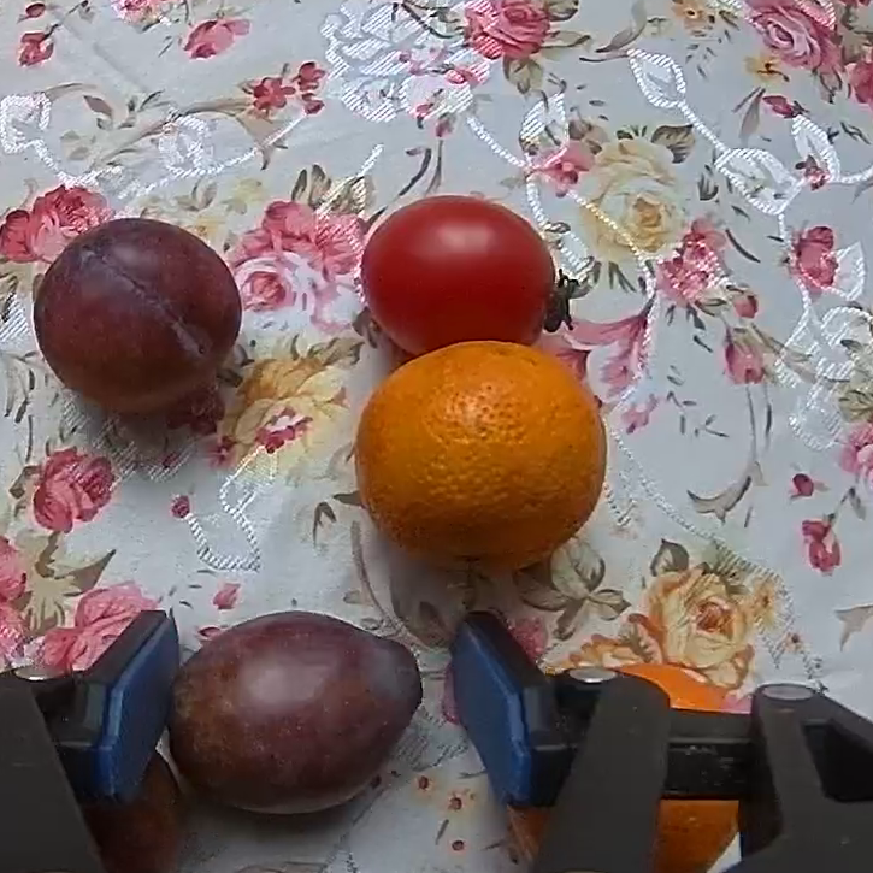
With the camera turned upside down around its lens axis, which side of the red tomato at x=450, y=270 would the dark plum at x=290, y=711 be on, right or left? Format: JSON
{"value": "right"}
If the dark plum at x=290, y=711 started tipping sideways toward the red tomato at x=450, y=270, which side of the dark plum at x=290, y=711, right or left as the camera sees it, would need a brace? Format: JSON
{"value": "right"}
